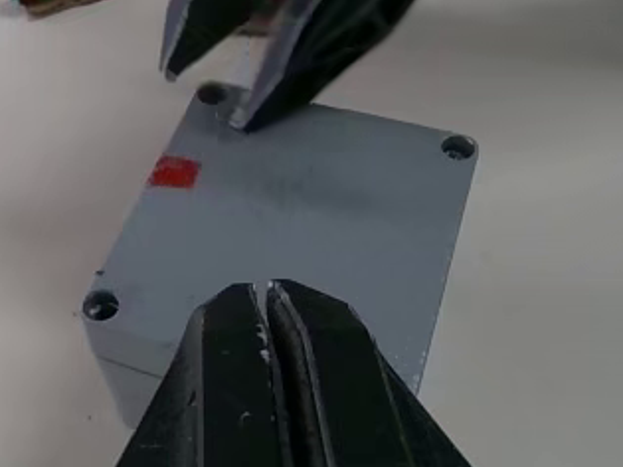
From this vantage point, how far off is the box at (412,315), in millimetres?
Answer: Roughly 157 mm.
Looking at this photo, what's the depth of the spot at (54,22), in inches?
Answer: 11.9 in.
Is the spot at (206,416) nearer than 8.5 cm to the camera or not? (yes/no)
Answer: Yes.
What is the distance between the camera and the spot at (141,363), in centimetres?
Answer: Depth: 16.6 cm.
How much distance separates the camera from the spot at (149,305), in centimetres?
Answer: It's about 16.2 cm away.
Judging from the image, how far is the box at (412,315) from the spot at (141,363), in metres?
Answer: I get 0.058 m.
